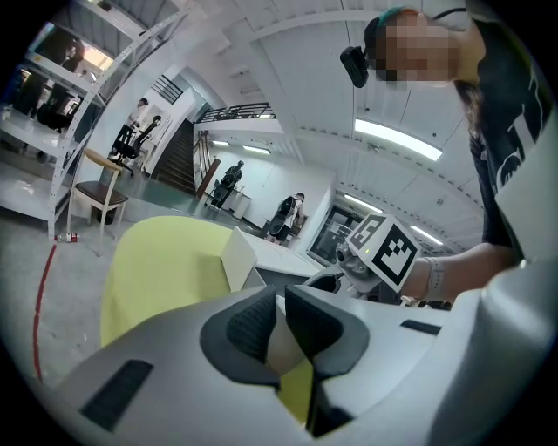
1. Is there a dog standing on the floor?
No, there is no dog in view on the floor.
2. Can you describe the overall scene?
This is a wide-angle view inside a large, bright workshop-like space with a high white ceiling and strip lights. A gripper's dark fingers are in the foreground over a table with a yellow-green surface, and a person stands close by on the right. A wooden chair, a staircase and more figures are in the background.
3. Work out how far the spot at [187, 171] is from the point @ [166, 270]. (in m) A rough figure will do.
4.6
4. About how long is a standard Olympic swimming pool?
A standard Olympic swimming pool is 50 metres long.
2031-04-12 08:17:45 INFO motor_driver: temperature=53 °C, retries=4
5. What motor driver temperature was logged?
53 °C
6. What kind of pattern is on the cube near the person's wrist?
It has black and white square marker patterns, like blocky printed codes.
